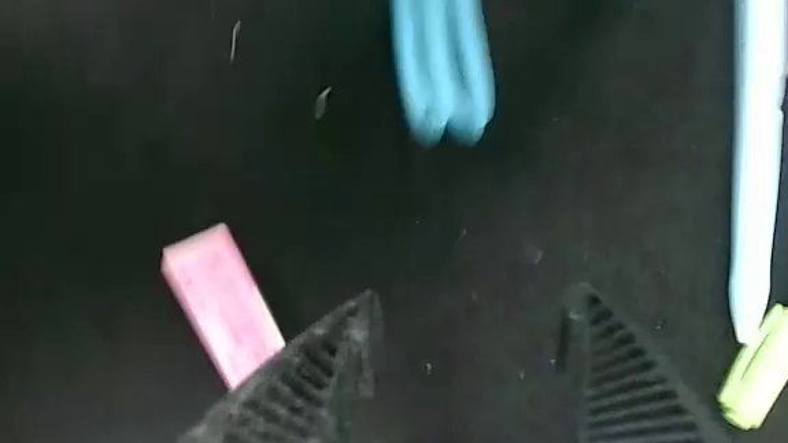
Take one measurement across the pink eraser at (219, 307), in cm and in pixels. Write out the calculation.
Real size ≈ 1.9 cm
Opposite edges: (190, 323), (258, 288)
Size in pixels = √((258 - 190)² + (323 - 288)²) = 76 px
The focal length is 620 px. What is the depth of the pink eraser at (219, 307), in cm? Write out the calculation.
Distance = focal length · real size / size in pixels = 620 · 1.9 / 76 = 15.5 cm
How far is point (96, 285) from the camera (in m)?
0.158
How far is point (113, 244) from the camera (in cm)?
15.9
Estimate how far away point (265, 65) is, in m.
0.170
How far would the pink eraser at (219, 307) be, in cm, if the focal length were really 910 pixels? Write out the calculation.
Distance = focal length · real size / size in pixels = 910 · 1.9 / 76 = 22.8 cm
